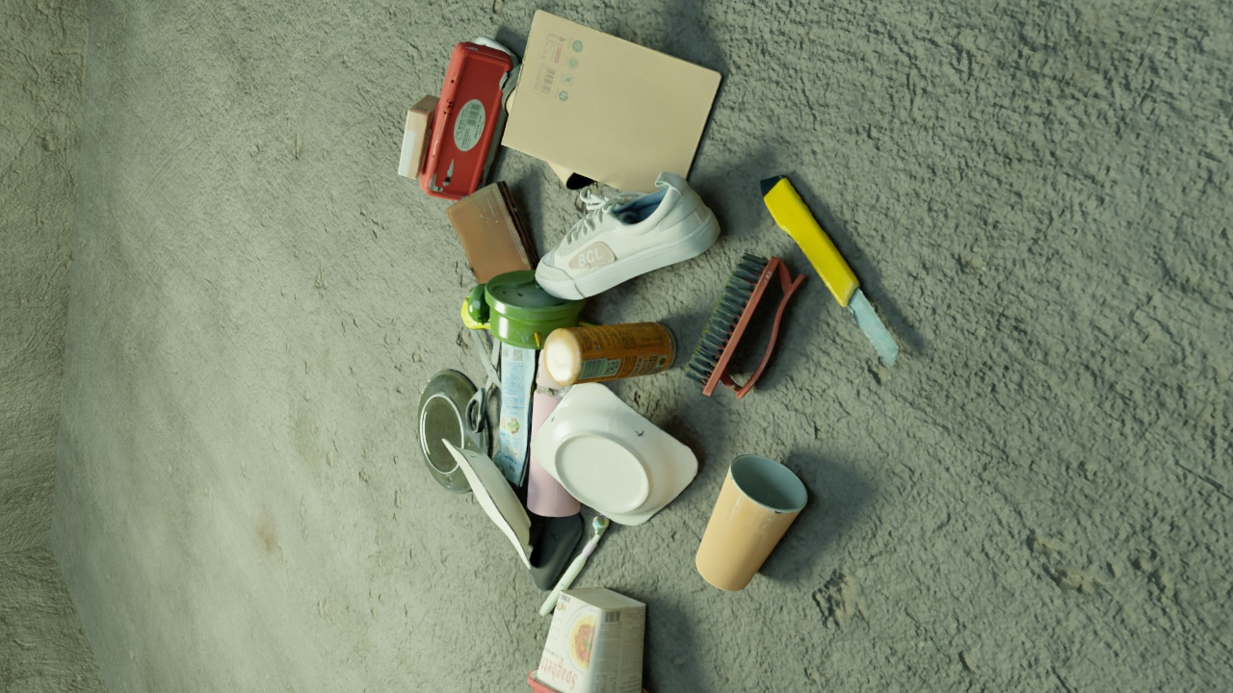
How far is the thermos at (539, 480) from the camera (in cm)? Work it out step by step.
Edges: (543, 351), (542, 516)
True span across the line of sight ≈ 19.5 cm
Span in the image = sqrt((543 - 542)^2 + (516 - 351)^2) = 165 px
Focal length ≈ 880 px
Distance = focal length * true span / span in the image = 880 * 19.5 / 165 = 104.0 cm
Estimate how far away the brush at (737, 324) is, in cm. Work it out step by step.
Edges: (776, 257), (710, 396)
True span across the line of sight ≈ 14.8 cm
Span in the image = sqrt((776 - 710)^2 + (396 - 257)^2) = 154 px
Distance = focal length * true span / span in the image = 880 * 14.8 / 154 = 84.6 cm
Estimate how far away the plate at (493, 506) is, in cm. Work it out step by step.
Edges: (446, 439), (531, 568)
True span across the line of sight ≈ 19.7 cm
Span in the image = sqrt((531 - 446)^2 + (568 - 439)^2) = 154 px
Distance = focal length * true span / span in the image = 880 * 19.7 / 154 = 112.6 cm
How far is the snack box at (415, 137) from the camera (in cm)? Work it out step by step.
Edges: (425, 95), (407, 177)
True span across the line of sight ≈ 11.1 cm
Span in the image = sqrt((425 - 407)^2 + (177 - 95)^2) = 84 px
Distance = focal length * true span / span in the image = 880 * 11.1 / 84 = 116.3 cm
